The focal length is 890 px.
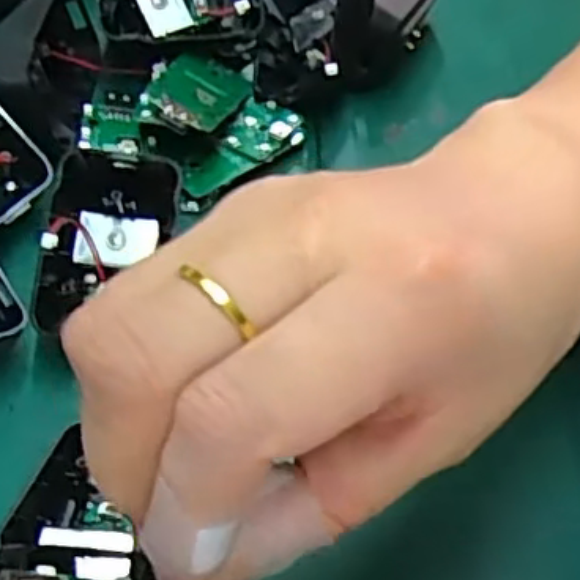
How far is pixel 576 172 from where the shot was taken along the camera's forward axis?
0.673 ft

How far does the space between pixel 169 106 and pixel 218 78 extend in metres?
0.043

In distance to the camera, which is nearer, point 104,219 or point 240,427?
point 240,427

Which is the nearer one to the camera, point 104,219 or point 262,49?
point 104,219

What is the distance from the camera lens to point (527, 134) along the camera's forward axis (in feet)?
0.694

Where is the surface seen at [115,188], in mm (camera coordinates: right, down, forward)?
(-61, -35, 319)

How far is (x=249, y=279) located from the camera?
5.76 inches

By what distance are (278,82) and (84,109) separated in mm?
81

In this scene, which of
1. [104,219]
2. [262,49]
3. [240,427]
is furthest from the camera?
[262,49]

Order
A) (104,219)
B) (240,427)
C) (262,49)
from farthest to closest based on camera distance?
(262,49) > (104,219) > (240,427)

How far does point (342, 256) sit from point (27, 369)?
195mm

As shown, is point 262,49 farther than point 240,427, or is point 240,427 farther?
point 262,49

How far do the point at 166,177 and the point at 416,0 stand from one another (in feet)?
0.484

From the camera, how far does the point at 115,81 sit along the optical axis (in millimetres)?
390

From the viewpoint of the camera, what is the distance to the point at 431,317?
0.470ft

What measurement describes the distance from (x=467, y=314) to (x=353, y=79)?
265 millimetres

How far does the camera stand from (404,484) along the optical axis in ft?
0.569

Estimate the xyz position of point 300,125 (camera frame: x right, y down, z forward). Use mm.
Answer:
(4, -68, 379)

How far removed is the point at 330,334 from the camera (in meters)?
0.139

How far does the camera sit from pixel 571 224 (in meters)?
0.192

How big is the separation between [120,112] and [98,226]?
7.4 centimetres

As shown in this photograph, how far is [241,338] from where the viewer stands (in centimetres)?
14.5

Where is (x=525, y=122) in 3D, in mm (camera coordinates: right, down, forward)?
(56, -39, 215)
